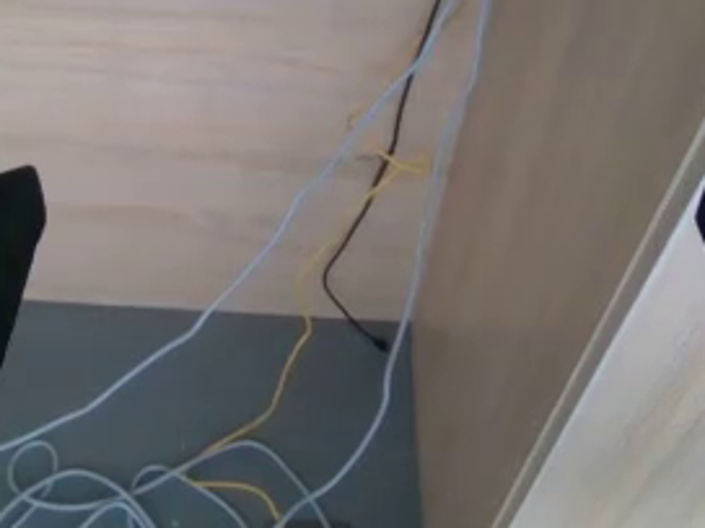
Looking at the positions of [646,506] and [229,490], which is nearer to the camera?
[646,506]

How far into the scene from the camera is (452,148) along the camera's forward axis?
1013 millimetres

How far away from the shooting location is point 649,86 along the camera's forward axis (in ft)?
1.648

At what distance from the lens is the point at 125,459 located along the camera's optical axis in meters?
1.099

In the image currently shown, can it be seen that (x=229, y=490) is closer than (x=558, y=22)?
No

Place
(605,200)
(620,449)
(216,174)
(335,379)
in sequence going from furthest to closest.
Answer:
1. (335,379)
2. (216,174)
3. (620,449)
4. (605,200)

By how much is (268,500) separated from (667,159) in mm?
751

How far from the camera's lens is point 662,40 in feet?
1.606

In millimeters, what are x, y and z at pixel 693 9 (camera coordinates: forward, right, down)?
(455, 177, -132)

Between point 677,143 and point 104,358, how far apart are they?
89.6 cm

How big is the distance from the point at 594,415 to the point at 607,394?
0.027 meters

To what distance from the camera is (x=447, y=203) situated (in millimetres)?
1030

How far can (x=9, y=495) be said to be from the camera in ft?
3.483

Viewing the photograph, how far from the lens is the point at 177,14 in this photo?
35.23 inches

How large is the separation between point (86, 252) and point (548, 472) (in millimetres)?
724

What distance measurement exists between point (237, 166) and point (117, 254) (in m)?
0.233

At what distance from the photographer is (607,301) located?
1.796 ft

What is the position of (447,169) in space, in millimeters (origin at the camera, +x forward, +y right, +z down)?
(1035, 113, -109)

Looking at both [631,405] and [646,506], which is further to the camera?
[646,506]

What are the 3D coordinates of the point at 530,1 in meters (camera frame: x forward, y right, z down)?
(0.737, 0.151, -0.221)

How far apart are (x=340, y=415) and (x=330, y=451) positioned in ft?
0.168

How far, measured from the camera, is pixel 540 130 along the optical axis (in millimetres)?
696

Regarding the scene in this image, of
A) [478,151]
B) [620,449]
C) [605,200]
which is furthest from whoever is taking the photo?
[478,151]
